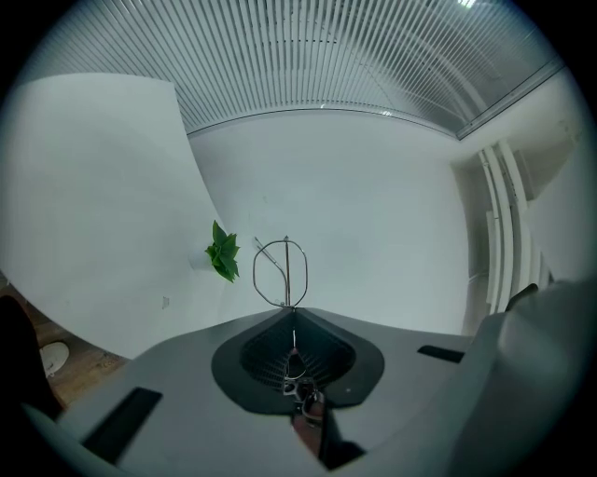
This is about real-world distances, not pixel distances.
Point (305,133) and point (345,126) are 19 centimetres apart.
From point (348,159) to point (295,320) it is 77 centimetres.
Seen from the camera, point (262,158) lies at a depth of 62 centimetres.
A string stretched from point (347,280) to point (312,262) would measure 20 centimetres.
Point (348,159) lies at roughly 66 centimetres from the camera.
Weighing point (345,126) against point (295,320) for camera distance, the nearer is point (295,320).
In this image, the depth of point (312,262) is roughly 68 centimetres.
